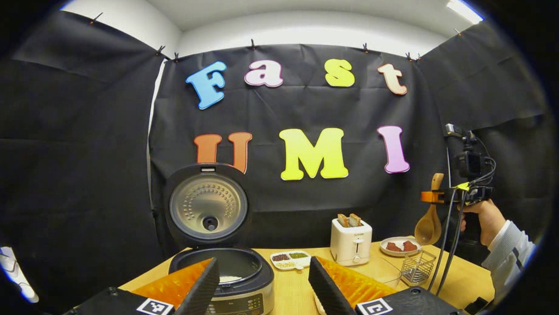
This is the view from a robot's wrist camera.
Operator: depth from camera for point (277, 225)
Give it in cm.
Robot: Around 95.8 centimeters.
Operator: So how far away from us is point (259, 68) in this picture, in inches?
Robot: Roughly 45.9 inches.
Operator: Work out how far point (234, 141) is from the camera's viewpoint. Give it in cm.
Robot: Maybe 105.2 centimeters.
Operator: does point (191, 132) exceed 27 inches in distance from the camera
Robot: Yes
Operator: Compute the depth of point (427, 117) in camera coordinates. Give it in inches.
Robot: Roughly 38.7 inches.
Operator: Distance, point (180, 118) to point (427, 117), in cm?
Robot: I'd say 156.9 centimeters.
